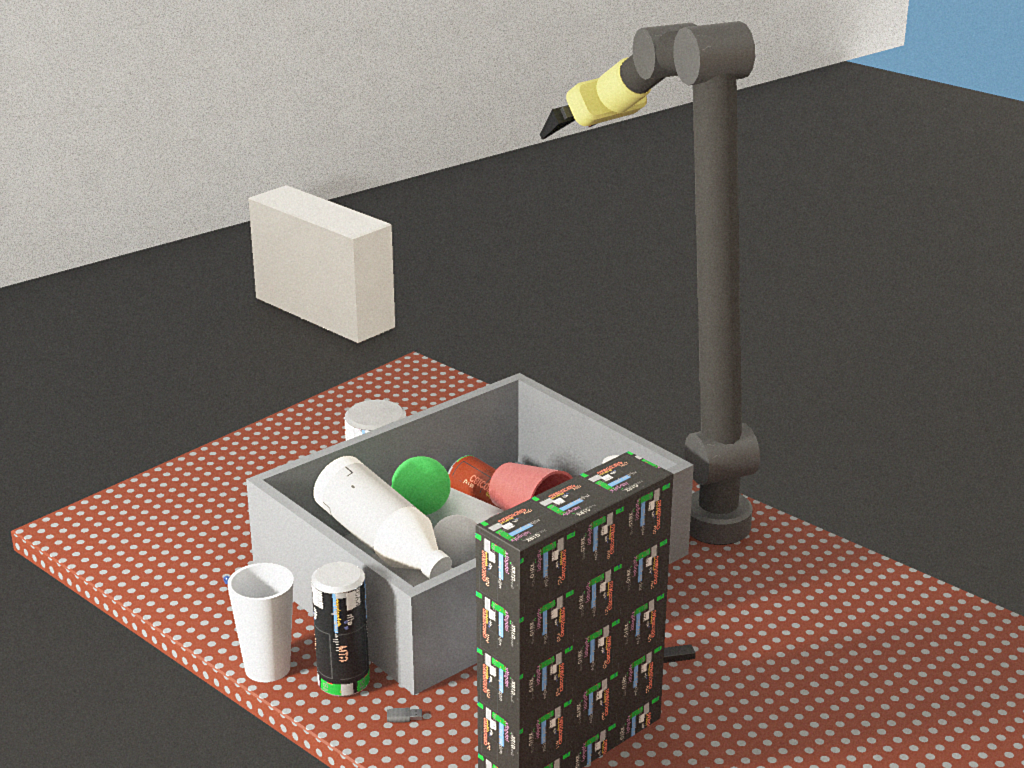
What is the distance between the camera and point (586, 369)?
13.303 ft

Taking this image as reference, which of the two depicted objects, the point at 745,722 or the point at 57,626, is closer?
the point at 745,722

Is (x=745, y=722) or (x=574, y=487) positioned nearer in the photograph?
(x=574, y=487)

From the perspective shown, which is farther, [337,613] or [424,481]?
[424,481]

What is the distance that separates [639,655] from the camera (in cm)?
156.9

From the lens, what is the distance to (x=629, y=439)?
1897 mm

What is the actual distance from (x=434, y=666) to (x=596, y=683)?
210 millimetres

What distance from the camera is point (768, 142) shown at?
18.302 feet

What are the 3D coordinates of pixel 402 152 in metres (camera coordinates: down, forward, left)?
(-0.737, 5.213, 0.349)

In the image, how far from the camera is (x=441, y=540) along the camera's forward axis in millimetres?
1732

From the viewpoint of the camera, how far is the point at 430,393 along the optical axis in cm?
225.5

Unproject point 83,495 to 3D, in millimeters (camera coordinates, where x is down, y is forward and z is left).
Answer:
(240, 3520, 921)

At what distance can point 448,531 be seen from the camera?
1732mm

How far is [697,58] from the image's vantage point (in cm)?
172.0

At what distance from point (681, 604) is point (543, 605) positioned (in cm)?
40.8

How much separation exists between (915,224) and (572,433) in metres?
3.19

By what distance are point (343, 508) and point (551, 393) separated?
36.9 cm
